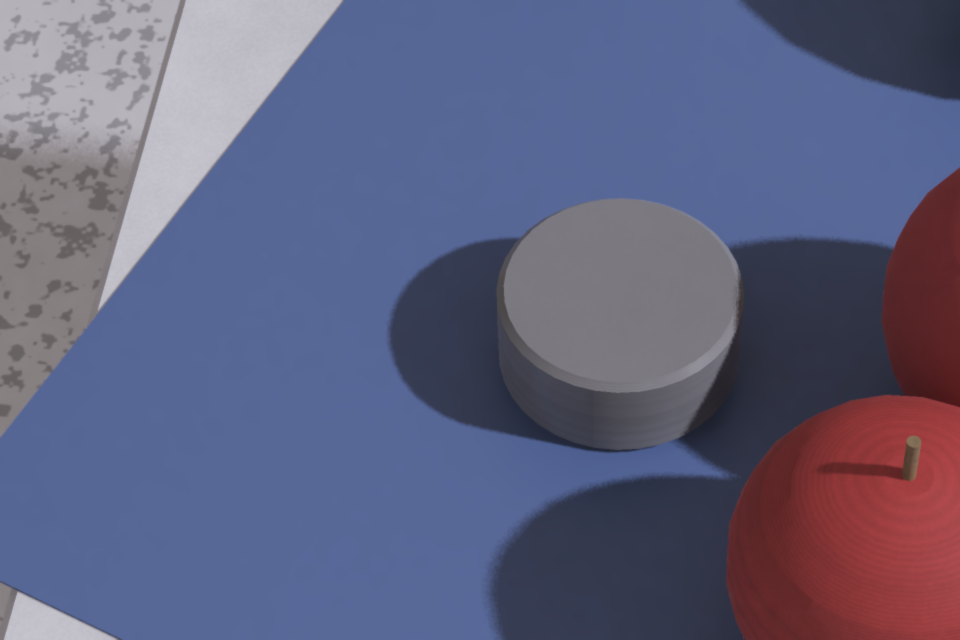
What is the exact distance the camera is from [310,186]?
63.3 cm

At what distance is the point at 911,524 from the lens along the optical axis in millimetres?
509

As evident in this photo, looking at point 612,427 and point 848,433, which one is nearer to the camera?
point 848,433

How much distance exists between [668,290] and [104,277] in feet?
0.403

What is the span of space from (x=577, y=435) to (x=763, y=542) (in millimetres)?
74

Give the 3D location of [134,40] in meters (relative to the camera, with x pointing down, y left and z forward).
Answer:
(-0.143, 0.177, 1.505)

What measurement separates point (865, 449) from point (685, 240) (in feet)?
0.286

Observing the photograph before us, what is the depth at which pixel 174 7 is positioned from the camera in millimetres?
1518

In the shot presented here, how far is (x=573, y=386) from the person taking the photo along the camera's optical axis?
0.573 m

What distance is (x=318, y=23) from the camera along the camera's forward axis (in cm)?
66.3

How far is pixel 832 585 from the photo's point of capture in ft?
1.672

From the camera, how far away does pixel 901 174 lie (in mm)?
630

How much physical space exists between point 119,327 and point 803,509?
0.166 metres

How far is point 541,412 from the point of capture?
58.7cm

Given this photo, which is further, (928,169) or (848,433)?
(928,169)

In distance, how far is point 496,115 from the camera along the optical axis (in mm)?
644

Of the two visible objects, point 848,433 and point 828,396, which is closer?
point 848,433

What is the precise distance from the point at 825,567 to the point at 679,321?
0.275ft

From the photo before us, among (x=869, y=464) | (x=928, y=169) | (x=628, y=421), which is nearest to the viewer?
(x=869, y=464)

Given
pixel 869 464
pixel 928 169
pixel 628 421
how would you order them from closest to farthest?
pixel 869 464 → pixel 628 421 → pixel 928 169

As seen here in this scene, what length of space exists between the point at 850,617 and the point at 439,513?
0.336 ft

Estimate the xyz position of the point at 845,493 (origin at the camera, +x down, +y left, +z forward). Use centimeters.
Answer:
(3.0, -6.4, 51.3)

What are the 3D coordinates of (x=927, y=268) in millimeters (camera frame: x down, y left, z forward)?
(-10, -83, 547)
